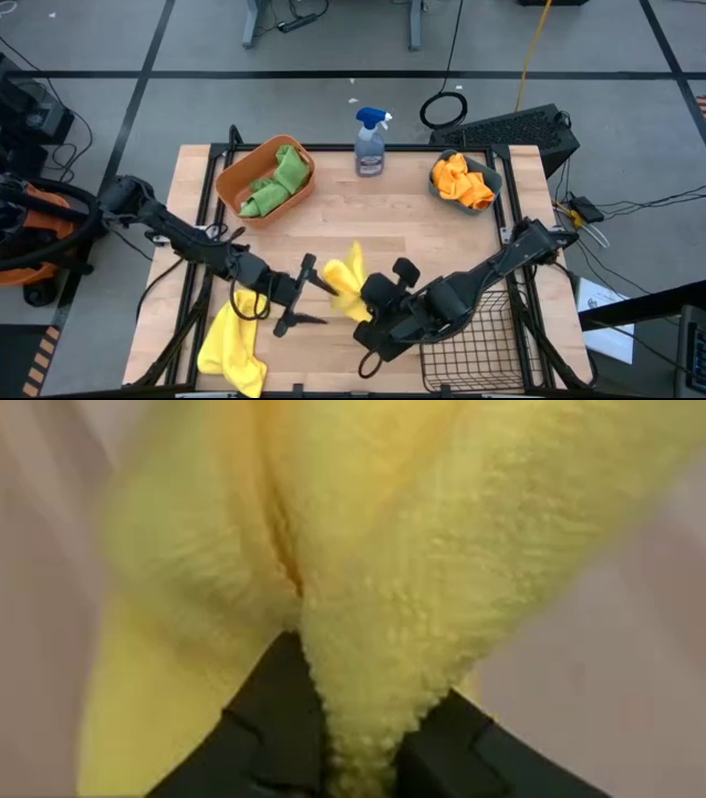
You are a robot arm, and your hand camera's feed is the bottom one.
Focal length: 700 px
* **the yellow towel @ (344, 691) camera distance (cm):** 8.9
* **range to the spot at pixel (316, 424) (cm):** 10.7
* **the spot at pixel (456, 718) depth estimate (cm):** 7.9
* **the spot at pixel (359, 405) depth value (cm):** 10.5
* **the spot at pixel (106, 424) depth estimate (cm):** 37.3
